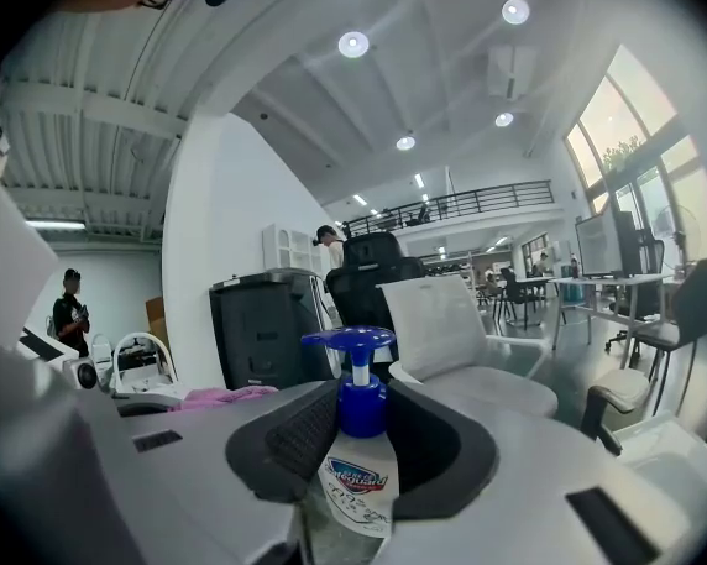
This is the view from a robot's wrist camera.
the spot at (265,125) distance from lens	12.7 feet
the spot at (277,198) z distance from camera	8.7 feet
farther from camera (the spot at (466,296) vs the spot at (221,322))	The spot at (221,322)
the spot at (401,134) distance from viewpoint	14.8 feet
